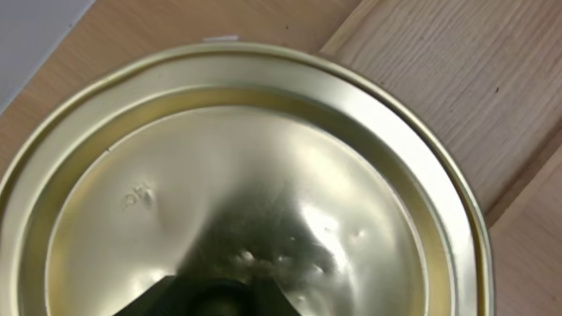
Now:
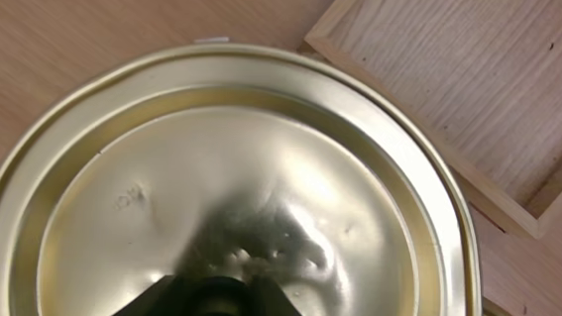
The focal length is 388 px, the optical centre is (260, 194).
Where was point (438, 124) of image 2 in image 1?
hidden
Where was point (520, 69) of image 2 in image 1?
[472, 108]
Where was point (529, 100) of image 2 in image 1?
[481, 133]
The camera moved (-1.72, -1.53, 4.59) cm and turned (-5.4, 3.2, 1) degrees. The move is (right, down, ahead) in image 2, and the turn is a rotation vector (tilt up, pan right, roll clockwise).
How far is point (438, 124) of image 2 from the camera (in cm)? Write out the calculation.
In image 1: hidden, so can't triangulate
Estimated depth ≈ 21.0 cm
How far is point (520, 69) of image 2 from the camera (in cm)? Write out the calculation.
In image 1: (472, 108)
Lens distortion: small
Without the rotation = (472, 108) rotated by (5.4, -3.2, -1) degrees = (448, 68)
Shift in x = 448 − 520 = -72 px
Pixels from centre = 448 − 260 = 188 px
Depth = (focal length × move right − pixels from centre × move ahead) ÷ shift = (388 × (-1.72) − 188 × 4.59) ÷ (-72) = (-667.36 − 862.92) ÷ (-72) = -1530.28 ÷ (-72) = 21.3 cm
